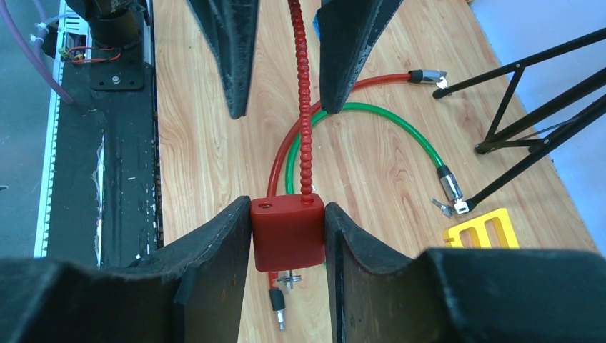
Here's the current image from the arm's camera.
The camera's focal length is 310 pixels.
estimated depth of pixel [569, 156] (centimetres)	58
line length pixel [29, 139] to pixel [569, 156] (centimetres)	88
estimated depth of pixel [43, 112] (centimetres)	41
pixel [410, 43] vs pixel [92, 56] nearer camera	pixel [92, 56]
